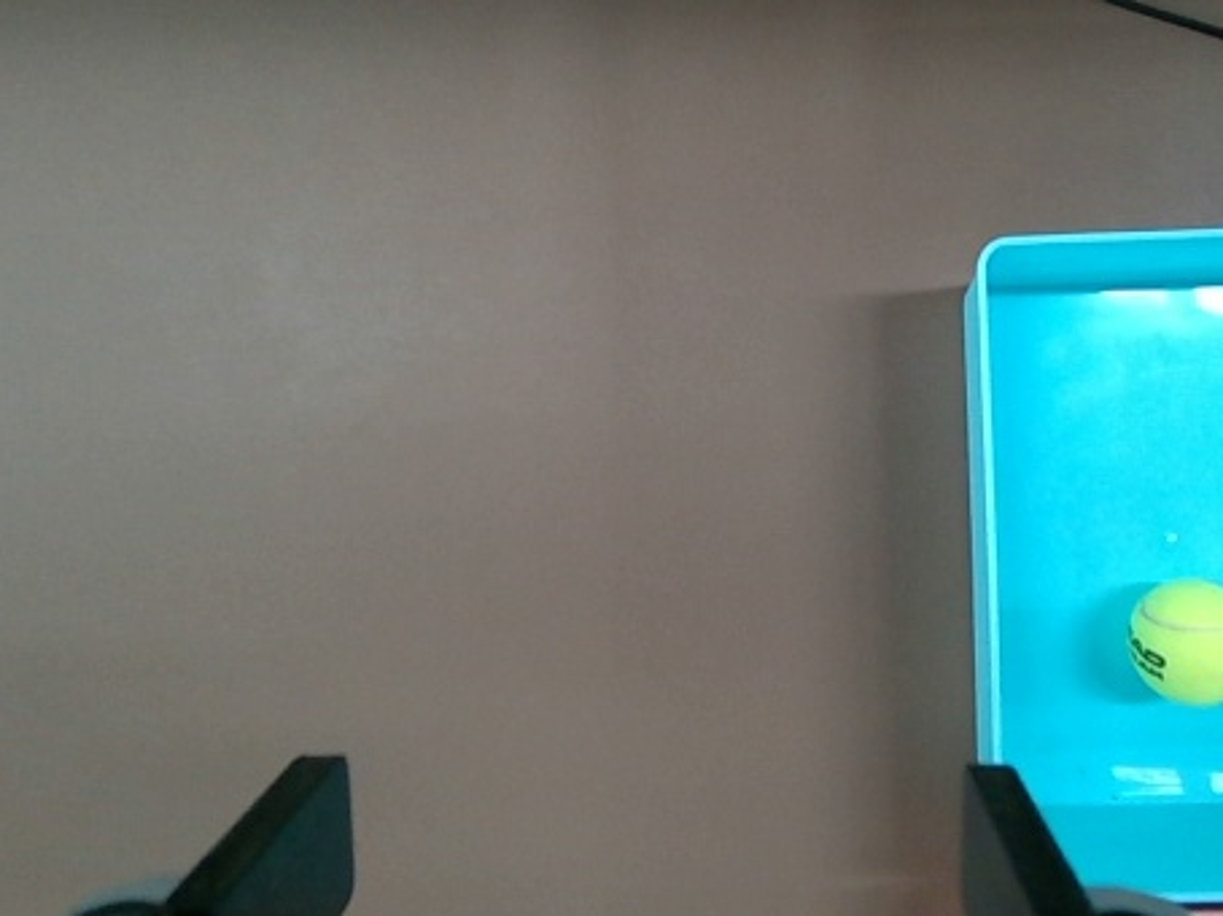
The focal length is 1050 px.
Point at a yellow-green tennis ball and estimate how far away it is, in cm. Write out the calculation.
Position in the image: (1197, 647)
Endpoints: (1196, 580), (1196, 704)
Span in the image = 704 - 580 = 124 px
Real span ≈ 6.3 cm
Distance = focal length * real span / span in the image = 1050 * 6.3 / 124 = 53.3 cm
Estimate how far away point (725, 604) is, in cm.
60.1
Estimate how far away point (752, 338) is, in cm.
60.3
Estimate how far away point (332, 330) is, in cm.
61.7
